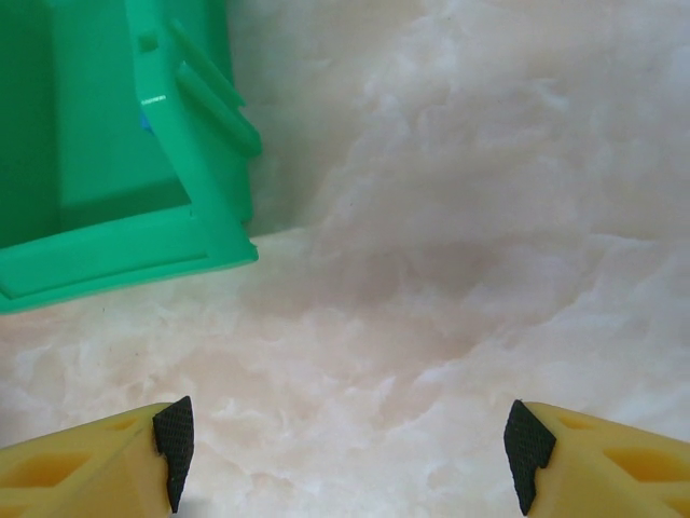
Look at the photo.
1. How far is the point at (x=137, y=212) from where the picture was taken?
Approximately 20.0cm
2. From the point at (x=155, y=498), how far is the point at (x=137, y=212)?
Approximately 15.3cm
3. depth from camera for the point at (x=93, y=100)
Approximately 21.5cm
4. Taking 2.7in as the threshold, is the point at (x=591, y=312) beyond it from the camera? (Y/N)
Y
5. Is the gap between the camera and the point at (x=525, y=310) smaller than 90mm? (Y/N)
N
